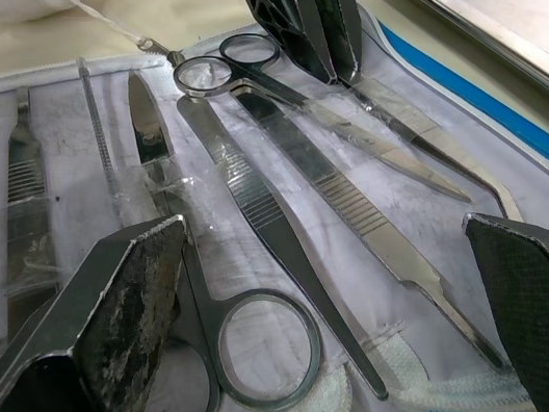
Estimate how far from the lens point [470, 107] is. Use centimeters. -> 13.1
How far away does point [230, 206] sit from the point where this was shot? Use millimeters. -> 113
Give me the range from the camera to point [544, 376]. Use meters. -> 0.068
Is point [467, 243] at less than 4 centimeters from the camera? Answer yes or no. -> no
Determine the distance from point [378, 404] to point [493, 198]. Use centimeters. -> 6.3
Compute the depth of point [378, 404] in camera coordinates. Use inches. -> 3.1
